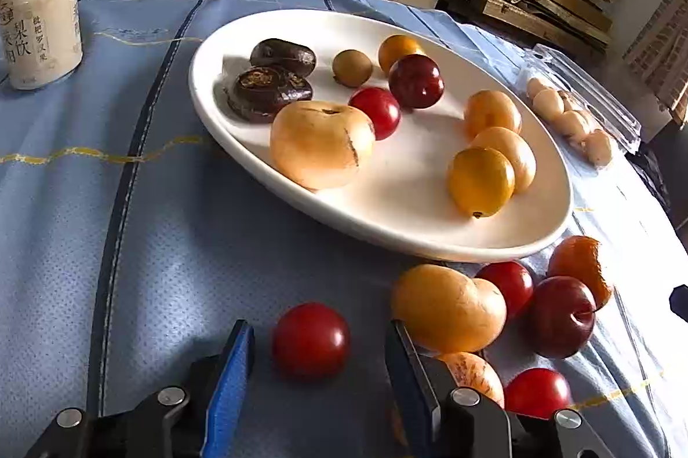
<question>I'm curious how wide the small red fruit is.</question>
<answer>2.6 cm</answer>
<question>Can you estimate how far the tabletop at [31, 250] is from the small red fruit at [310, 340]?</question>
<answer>12.8 cm</answer>
